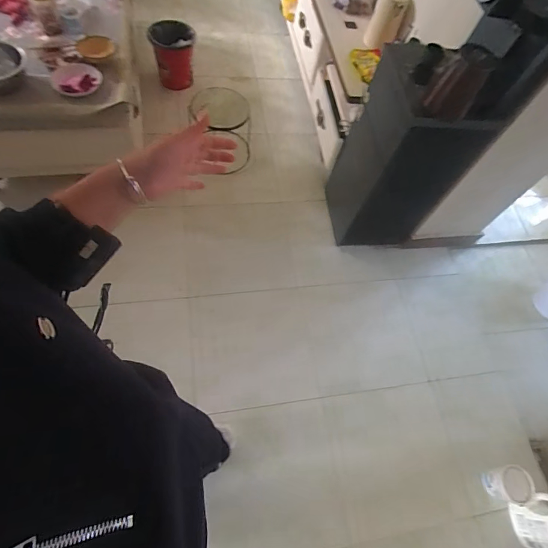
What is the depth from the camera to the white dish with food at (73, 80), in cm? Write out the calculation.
Edge pixels: (50, 80), (103, 80)
Real span across the line of sight ≈ 21.2 cm
Apparent span = 103 − 50 = 53 px
Focal length ≈ 360 px
Depth = focal length × real span ÷ apparent span = 360 × 21.2 ÷ 53 = 144.0 cm
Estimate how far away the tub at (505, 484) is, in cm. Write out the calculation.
Edge pixels: (482, 483), (534, 483)
Real span across the line of sight ≈ 19.2 cm
Apparent span = 534 − 482 = 52 px
Depth = focal length × real span ÷ apparent span = 360 × 19.2 ÷ 52 = 132.9 cm
